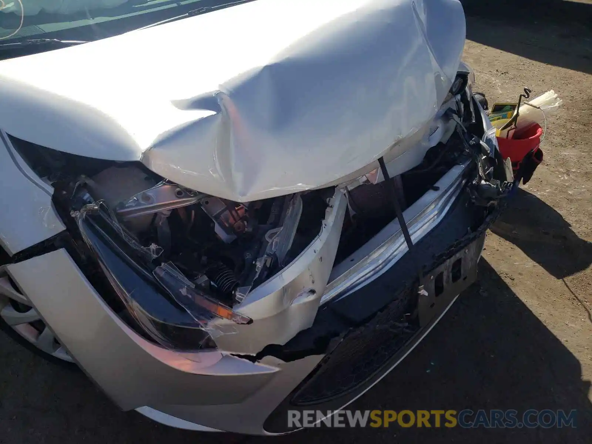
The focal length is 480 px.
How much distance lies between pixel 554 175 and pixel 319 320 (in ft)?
9.43

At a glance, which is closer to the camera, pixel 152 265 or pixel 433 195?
pixel 152 265

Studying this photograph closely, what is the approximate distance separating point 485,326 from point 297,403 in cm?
136

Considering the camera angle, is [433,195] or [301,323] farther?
[433,195]

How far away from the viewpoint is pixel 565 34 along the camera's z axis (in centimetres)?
677

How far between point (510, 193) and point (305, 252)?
1723 mm

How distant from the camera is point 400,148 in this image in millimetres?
1934

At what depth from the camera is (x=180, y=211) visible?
6.07ft

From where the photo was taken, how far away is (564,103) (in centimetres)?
491

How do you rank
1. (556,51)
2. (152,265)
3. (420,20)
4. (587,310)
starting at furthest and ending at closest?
1. (556,51)
2. (587,310)
3. (420,20)
4. (152,265)

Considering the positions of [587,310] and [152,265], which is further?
[587,310]

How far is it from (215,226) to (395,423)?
1243mm

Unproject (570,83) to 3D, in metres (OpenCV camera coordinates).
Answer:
(3.07, -1.55, 5.32)

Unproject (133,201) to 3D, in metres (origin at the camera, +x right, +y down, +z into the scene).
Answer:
(-0.57, -0.07, 1.67)

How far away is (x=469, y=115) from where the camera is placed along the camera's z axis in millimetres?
2609

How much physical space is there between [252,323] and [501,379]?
1.48 m

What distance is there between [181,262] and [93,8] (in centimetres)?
167

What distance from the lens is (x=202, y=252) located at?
1.83m

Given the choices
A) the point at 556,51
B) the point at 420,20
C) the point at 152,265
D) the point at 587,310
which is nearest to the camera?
the point at 152,265

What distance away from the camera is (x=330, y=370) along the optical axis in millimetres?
1786

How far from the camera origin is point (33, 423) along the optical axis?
220 cm

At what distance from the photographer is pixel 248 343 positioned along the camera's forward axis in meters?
1.61

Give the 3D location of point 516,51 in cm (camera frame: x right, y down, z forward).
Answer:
(288, -222, 621)
